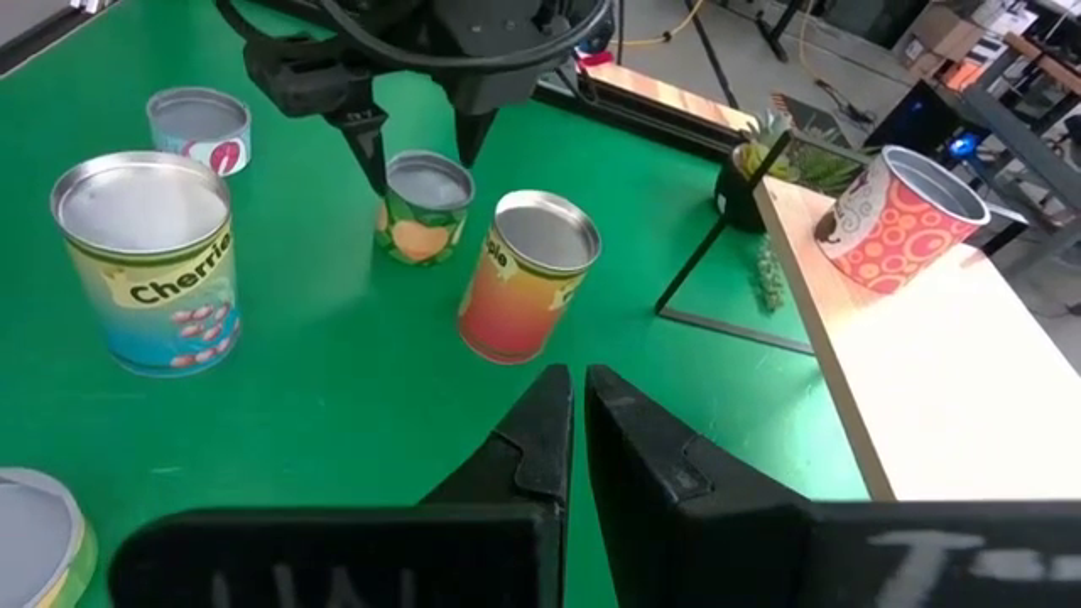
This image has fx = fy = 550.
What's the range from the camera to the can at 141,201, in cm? 24.5 centimeters
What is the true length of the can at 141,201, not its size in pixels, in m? 0.112 meters
